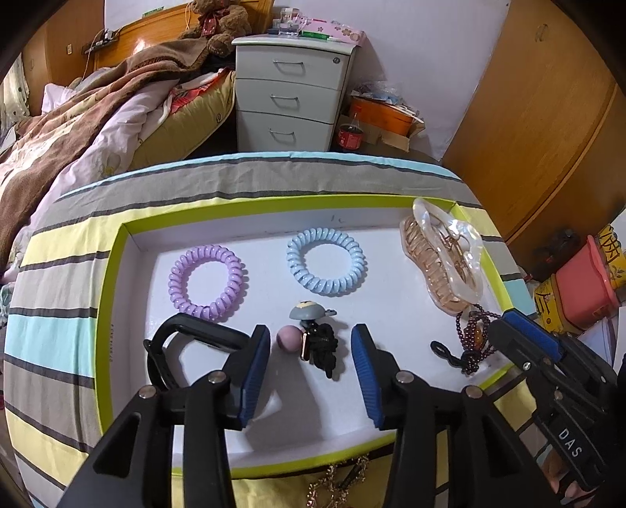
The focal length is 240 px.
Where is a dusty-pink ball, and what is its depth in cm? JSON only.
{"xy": [290, 335], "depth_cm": 12.6}
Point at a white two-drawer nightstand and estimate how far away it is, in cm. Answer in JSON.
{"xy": [292, 81], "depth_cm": 63.3}
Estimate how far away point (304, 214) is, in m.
0.169
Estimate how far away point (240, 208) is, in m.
0.152
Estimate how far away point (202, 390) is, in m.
0.068
